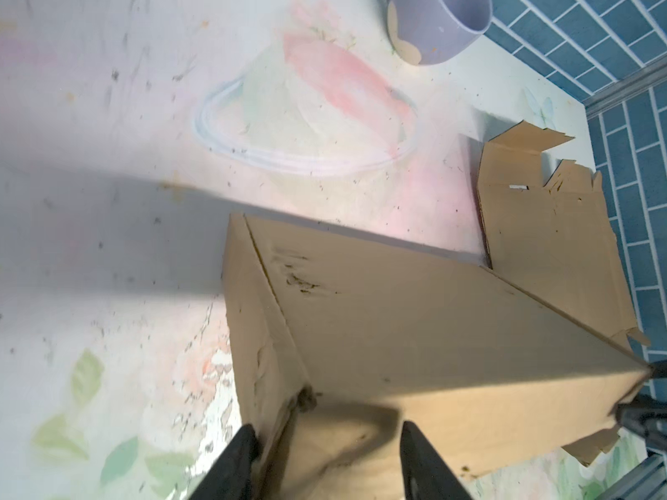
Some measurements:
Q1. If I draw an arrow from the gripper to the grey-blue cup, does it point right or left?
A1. Right

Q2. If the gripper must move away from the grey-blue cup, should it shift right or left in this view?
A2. Left

